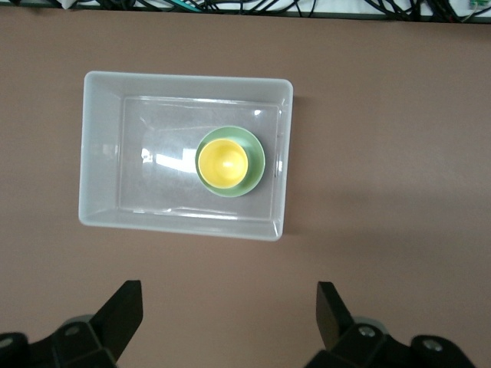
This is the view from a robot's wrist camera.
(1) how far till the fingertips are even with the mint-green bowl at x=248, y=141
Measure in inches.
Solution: ~13.6in
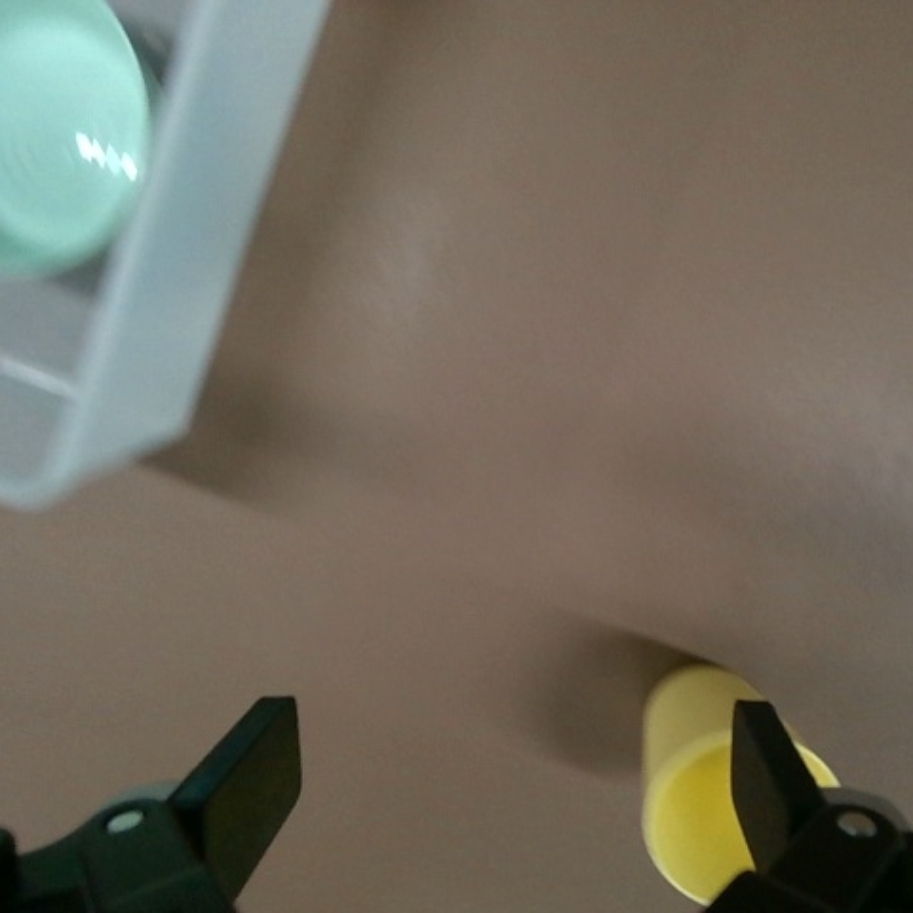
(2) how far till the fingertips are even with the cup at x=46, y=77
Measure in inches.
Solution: ~6.5in
